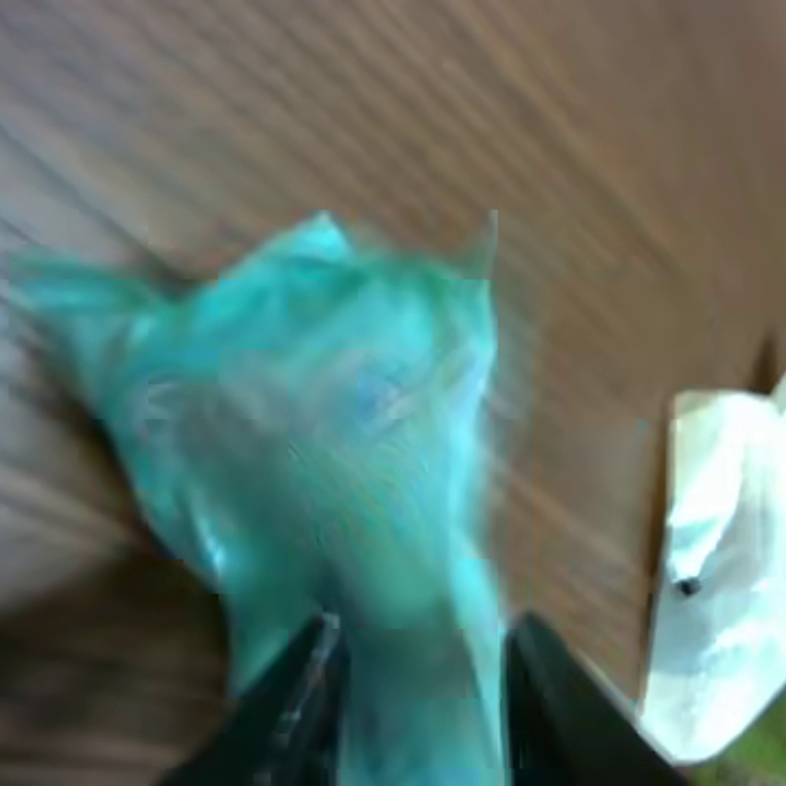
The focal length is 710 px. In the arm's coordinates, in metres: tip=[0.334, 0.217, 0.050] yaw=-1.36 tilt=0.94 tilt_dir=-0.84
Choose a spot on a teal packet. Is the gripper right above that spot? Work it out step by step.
Teal packet: pixel (280, 385)
Where the gripper would land: (260, 597)
Error right in the picture ≈ 0.003 m
Error up in the picture ≈ 0.035 m
Picture right, in the arm's axes = (cos(yaw), sin(yaw)) = (cos(-1.36), sin(-1.36)) = (0.209, -0.978)
Picture up, in the arm's axes = (-sin(yaw), cos(yaw)) = (0.978, 0.209)
Move = error right * picture right + error up * picture up = 0.003 * (0.209, -0.978) + 0.035 * (0.978, 0.209) = (0.035, 0.004) m
Target = tip + move = (0.334, 0.217) + (0.035, 0.004) = (0.369, 0.221) m
Length of the move = sqrt(0.035^2 + 0.004^2) = 0.035 m
Lined up (within 0.02 m)? 0.035 >= 0.02, so no
